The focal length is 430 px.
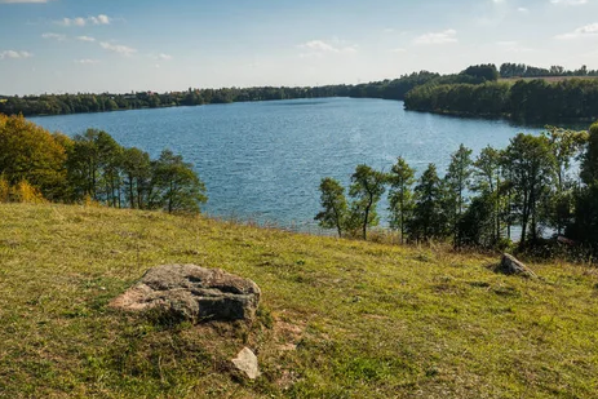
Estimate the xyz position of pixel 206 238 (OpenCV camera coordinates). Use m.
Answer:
(-3.51, 1.45, 16.49)

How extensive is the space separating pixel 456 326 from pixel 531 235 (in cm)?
3680

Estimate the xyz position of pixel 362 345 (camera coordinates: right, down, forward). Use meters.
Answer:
(1.25, 2.85, 8.47)

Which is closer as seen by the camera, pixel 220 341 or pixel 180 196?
pixel 220 341

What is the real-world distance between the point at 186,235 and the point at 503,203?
35702 millimetres

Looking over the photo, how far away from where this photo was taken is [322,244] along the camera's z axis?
17.9m

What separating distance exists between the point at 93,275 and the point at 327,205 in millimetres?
33109

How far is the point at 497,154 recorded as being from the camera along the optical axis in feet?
141

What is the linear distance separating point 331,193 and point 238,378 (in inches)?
1387

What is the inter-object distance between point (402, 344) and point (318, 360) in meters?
1.87

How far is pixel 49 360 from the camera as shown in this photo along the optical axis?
6.96 meters

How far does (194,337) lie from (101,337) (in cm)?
153

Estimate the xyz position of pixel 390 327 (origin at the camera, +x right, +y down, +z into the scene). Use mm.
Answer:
(2009, 2782, 9385)

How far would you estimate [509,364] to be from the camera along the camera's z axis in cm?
824

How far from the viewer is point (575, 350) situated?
9.08 m

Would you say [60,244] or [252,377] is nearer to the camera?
[252,377]

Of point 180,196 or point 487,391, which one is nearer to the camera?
point 487,391

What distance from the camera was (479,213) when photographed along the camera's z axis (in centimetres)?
3895

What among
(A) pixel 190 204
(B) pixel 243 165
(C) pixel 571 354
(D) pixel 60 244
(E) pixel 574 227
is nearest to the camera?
(C) pixel 571 354

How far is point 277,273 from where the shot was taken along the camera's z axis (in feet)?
41.6

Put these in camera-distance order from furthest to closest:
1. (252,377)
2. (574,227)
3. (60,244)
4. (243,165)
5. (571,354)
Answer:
(243,165)
(574,227)
(60,244)
(571,354)
(252,377)

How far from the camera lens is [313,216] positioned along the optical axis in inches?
1793

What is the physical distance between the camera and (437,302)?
11163mm
